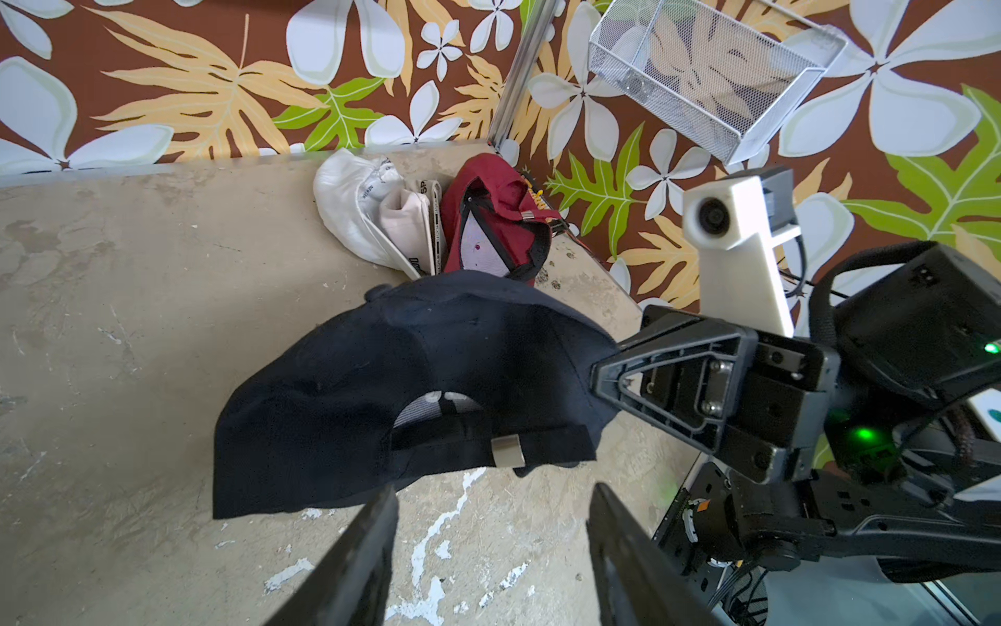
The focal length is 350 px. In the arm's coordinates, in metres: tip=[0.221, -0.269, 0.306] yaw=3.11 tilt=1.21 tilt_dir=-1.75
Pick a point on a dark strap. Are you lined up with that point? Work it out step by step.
Dark strap: at (825, 314)
Where the gripper would land, going straight down: (368, 593)
Gap right in the picture ≈ 0.206 m
Gap up in the picture ≈ 0.112 m
Picture right, in the arm's axes = (cos(yaw), sin(yaw)) = (cos(3.11), sin(3.11)) = (-1.000, 0.032)
Picture up, in the arm's axes = (-sin(yaw), cos(yaw)) = (-0.032, -1.000)
Move = gap right × picture right + gap up × picture up = 0.206 × (-1.000, 0.032) + 0.112 × (-0.032, -1.000) = (-0.210, -0.105) m
Goal = tip + move = (0.221, -0.269) + (-0.210, -0.105) = (0.011, -0.374) m
Distance to move = √((-0.210)² + (-0.105)²) = 0.235 m
Lined up (within 0.02 m)? 0.235 ≥ 0.02, so no
